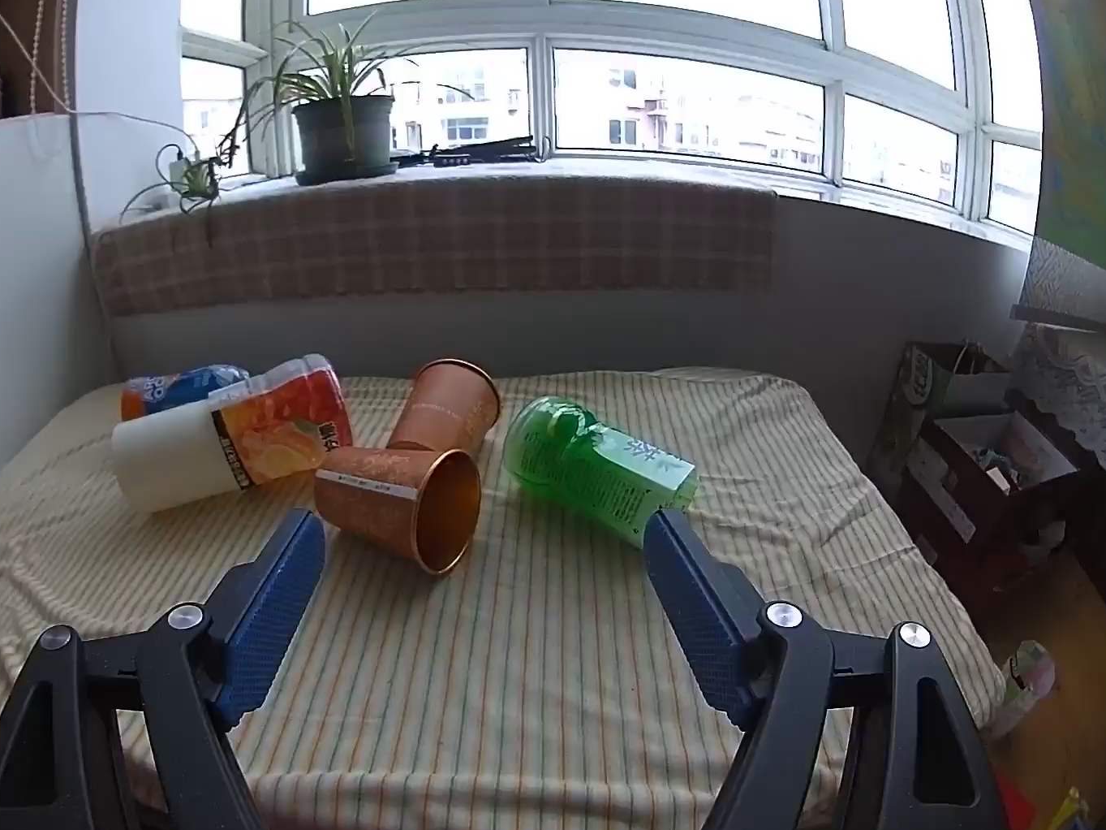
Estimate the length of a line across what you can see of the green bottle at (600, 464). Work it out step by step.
Physical size ≈ 5.6 cm
Edge pixels: (575, 511), (619, 430)
Size in the image = sqrt((619 - 575)^2 + (511 - 430)^2) = 92 px
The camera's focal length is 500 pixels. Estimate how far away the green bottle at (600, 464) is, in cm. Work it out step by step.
Distance from the camera = focal length * physical size / size in the image = 500 * 5.6 / 92 = 30.4 cm
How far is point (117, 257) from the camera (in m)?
0.553
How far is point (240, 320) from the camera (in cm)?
59.0
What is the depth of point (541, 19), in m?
1.004
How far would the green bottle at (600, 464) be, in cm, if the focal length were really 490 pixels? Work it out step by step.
Distance from the camera = focal length * physical size / size in the image = 490 * 5.6 / 92 = 29.8 cm
